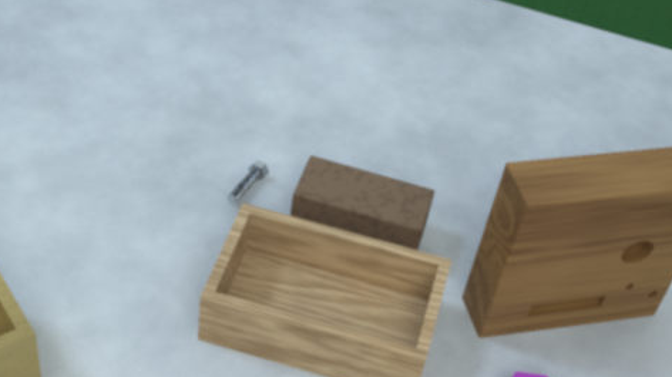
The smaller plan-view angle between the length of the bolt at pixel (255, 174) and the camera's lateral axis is 61°.
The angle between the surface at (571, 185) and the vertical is 90°.
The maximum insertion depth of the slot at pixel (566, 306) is 0.4 cm.
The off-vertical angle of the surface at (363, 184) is 90°.
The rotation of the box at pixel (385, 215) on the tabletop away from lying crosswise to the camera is 16°.
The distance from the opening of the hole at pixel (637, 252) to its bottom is 0.8 cm.
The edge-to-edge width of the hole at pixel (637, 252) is 1.6 cm.
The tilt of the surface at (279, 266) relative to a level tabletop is 2°.
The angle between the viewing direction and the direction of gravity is 46°.
